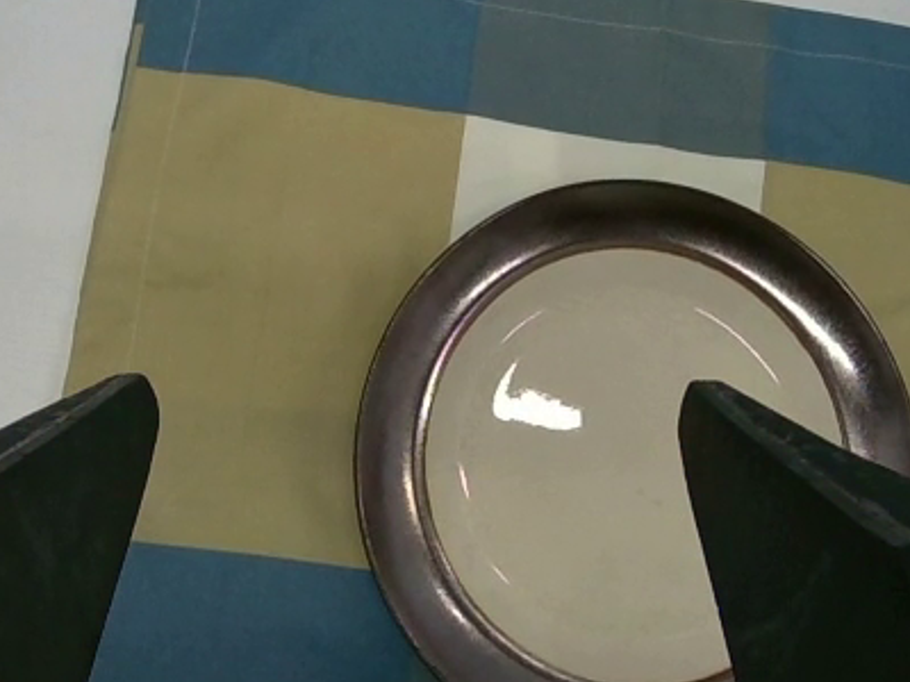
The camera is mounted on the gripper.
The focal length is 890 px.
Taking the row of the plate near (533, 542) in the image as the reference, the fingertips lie above it.
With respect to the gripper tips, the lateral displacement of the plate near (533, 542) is 37 millimetres right.
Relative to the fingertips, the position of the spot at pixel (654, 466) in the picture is lower.
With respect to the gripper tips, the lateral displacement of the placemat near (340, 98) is 43 millimetres left.
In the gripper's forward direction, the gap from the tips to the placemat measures 227 millimetres.
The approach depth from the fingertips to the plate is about 62 millimetres.
